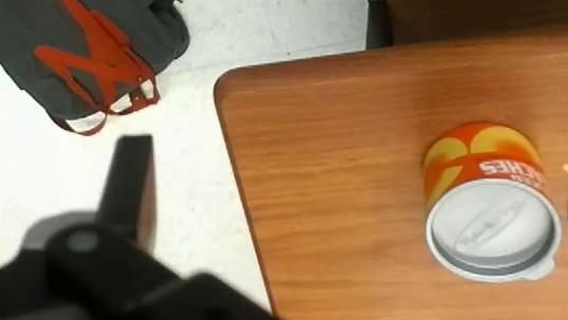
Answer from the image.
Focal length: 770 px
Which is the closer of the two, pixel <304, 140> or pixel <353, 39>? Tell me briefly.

It looks like pixel <304, 140> is nearer.

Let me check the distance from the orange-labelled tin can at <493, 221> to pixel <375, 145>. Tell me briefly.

It comes to 3.4 inches.

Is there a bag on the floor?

Yes, a dark bag with red trim is on the floor.

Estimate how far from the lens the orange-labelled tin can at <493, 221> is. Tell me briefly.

The depth is 16.6 inches.

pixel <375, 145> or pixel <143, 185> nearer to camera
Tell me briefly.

That's pixel <143, 185>.

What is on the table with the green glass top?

The tabletop is brown wood-grain, not green glass; a can is on it.

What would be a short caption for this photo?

Robot gripper near a tabletop

